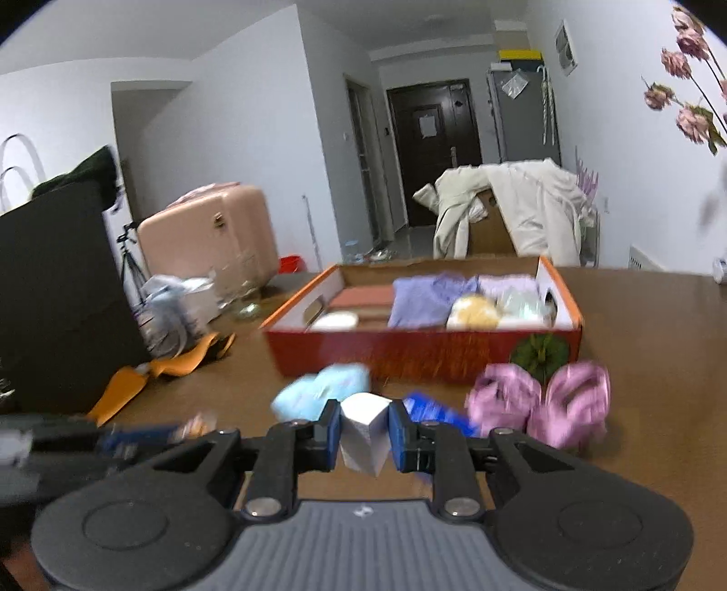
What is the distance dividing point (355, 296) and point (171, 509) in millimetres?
458

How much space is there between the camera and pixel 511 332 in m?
0.271

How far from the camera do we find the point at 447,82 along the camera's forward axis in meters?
3.539

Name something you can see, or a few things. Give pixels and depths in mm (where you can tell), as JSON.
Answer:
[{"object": "plush toy", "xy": [323, 396]}, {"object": "pink satin scrunchies", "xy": [541, 405], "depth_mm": 224}, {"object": "white foam block", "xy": [366, 432], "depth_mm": 124}, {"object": "box", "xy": [423, 350], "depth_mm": 308}]

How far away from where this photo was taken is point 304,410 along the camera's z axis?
0.282 meters

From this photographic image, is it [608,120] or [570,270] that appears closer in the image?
[570,270]

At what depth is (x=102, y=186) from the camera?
14.33 inches

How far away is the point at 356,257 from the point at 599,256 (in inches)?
83.29

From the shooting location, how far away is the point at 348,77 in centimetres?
289.2

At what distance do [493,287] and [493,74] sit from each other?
2815 millimetres

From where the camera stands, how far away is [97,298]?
382 mm

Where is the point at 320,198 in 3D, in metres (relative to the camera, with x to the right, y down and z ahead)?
(-0.386, -1.107, 2.734)

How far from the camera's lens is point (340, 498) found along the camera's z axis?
0.747ft

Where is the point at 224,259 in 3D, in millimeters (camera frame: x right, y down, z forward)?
(-280, -138, 625)

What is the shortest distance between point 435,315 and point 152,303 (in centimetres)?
52.4

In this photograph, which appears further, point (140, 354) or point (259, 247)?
point (259, 247)

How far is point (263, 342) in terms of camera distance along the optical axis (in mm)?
487

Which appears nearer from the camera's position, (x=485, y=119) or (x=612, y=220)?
(x=612, y=220)
